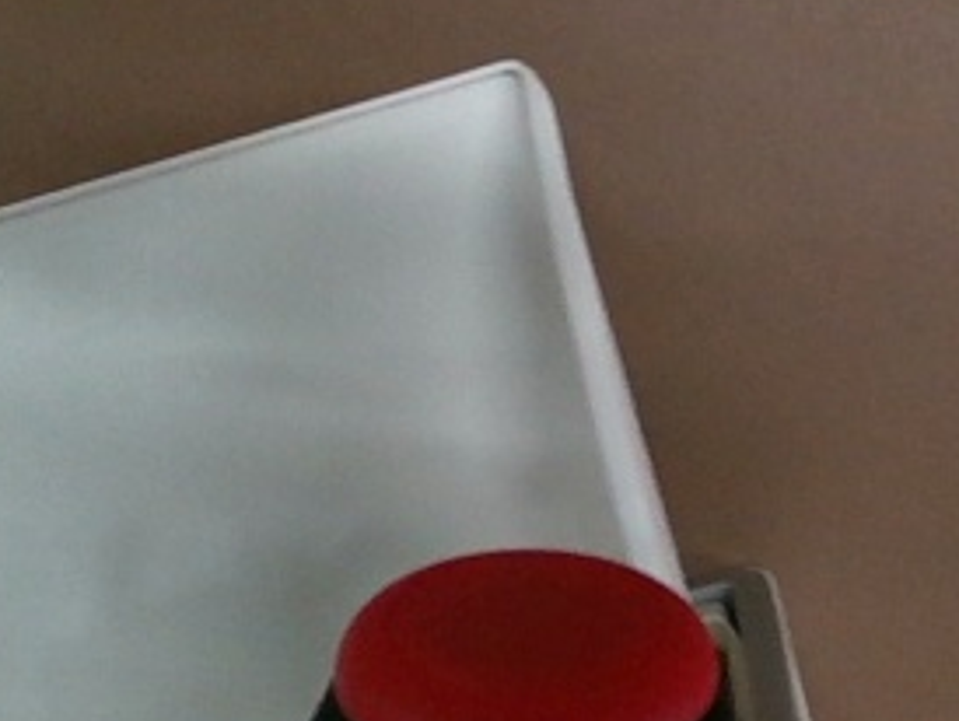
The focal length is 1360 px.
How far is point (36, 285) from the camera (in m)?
0.29
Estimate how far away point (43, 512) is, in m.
0.30
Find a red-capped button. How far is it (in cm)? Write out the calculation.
Location: (526, 673)
Edge pixels: (337, 679), (715, 679)
Apparent size = 715 - 337 = 378 px
Actual size ~ 3.8 cm
Depth = focal length * actual size / apparent size = 1360 * 3.8 / 378 = 13.7 cm
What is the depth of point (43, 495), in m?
0.30
